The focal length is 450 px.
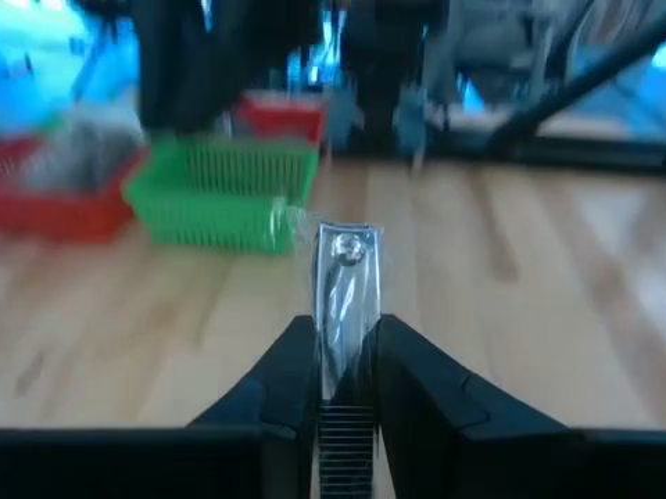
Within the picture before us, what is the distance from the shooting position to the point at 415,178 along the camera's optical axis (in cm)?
51.6

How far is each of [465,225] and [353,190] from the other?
0.404 feet

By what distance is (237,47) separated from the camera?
16.3 centimetres

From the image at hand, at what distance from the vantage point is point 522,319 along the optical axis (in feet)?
1.13

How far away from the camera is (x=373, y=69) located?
499 mm

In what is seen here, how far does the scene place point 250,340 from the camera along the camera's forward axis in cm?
31.5

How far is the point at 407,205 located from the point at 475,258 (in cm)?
9.7

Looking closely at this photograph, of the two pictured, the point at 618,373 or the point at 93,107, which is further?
the point at 93,107

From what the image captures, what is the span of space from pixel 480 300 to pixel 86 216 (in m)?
0.33

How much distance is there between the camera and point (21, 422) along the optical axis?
254 mm

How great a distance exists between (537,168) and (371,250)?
50.8cm

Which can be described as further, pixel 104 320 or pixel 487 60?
pixel 487 60

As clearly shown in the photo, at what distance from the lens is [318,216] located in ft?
1.46

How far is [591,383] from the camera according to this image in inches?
11.84

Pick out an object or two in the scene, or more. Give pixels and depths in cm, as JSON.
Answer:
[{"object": "small silvery clipper-like toiletry", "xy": [347, 277], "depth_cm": 10.1}]

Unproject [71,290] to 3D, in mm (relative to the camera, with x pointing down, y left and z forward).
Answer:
(33, 208, 345)

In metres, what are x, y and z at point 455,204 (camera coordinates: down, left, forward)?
(-0.047, -0.127, 0.475)

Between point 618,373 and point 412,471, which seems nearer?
point 412,471
